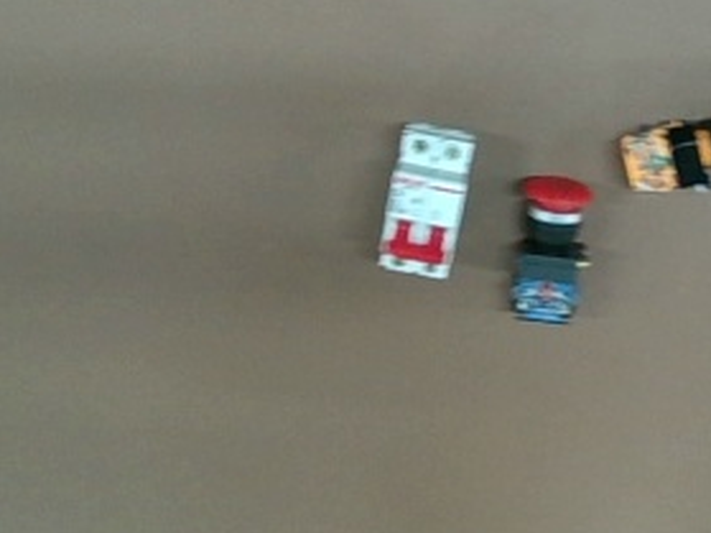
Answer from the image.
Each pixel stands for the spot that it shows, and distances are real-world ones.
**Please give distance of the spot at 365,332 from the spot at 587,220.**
Around 148 millimetres, point to point.

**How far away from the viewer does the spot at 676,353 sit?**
Roughly 568 millimetres from the viewpoint.

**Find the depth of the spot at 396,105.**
About 551 millimetres.

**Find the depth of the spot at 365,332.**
Roughly 597 millimetres from the viewpoint.

